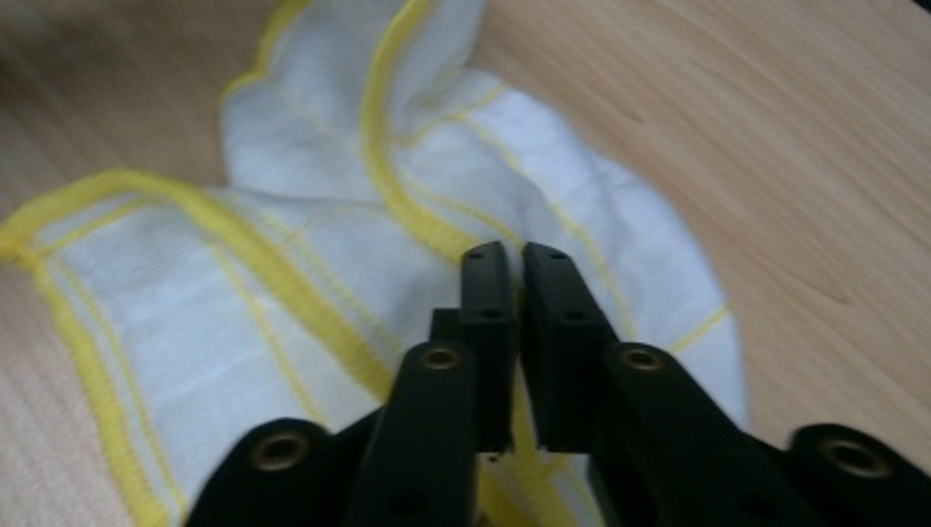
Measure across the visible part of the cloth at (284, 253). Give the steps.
Physical span: about 17.8 cm
Opposite edges: (44, 297), (649, 187)
Apparent span = sqrt((649 - 44)^2 + (297 - 187)^2) = 615 px
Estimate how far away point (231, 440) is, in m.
0.100
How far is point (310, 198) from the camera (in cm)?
14.0
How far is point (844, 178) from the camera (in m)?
0.192
